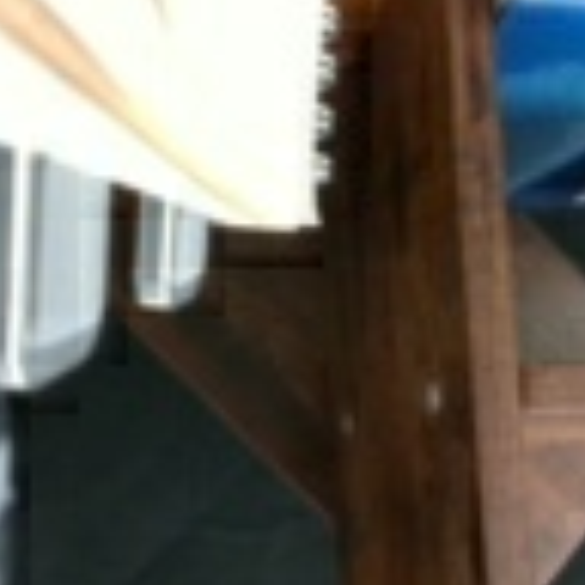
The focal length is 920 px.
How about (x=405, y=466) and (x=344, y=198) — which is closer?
(x=405, y=466)

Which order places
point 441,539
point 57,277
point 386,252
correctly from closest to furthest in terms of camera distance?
point 57,277
point 441,539
point 386,252

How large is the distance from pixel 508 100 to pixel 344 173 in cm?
7.5

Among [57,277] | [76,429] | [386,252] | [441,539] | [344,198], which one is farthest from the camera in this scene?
[76,429]

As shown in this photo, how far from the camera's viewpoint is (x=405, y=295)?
0.272 metres

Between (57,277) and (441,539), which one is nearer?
(57,277)

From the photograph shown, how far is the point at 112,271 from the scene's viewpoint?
369 millimetres

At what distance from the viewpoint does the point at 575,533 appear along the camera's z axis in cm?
38.2

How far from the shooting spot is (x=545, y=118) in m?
0.313

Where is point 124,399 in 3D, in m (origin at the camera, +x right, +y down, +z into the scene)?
(-0.113, 0.072, 0.627)

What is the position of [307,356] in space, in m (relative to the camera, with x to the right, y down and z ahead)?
(0.006, 0.026, 0.372)

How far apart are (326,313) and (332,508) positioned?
0.257 ft

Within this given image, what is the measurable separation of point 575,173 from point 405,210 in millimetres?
118

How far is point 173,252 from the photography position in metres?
0.122

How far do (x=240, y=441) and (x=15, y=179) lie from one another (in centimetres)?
56.5

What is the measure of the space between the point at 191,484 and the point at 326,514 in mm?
285

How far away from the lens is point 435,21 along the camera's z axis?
251 millimetres

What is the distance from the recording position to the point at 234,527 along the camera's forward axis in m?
0.631

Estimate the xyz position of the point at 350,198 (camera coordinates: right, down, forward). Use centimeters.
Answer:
(2.2, -3.5, 34.3)

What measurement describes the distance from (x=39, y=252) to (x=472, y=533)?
16.5 centimetres

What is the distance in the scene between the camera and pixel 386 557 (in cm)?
29.3

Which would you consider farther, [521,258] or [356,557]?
[521,258]

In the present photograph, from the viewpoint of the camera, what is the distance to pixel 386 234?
292 millimetres
